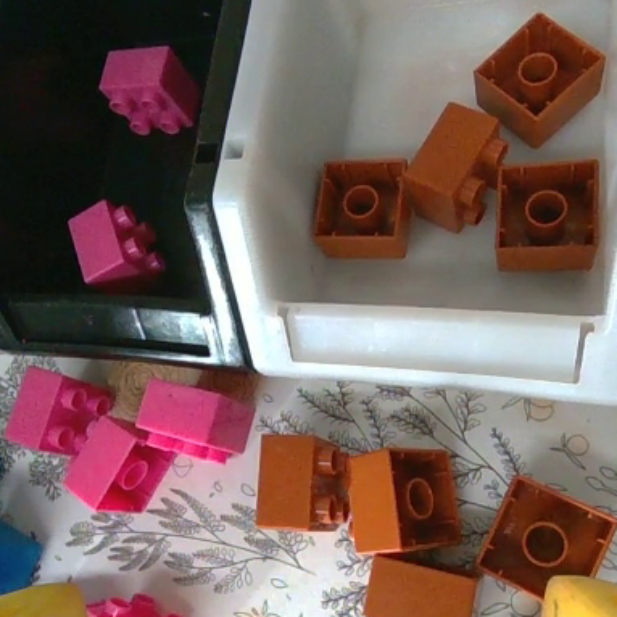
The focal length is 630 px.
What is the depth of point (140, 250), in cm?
25.8
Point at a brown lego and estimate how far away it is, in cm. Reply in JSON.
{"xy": [545, 74], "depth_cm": 22.5}
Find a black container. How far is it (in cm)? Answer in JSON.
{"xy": [36, 147], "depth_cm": 26.3}
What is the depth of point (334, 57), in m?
0.24
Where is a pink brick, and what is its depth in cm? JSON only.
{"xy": [147, 84], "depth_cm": 26.7}
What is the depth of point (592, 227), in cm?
20.1
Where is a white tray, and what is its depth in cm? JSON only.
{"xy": [351, 71], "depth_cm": 26.6}
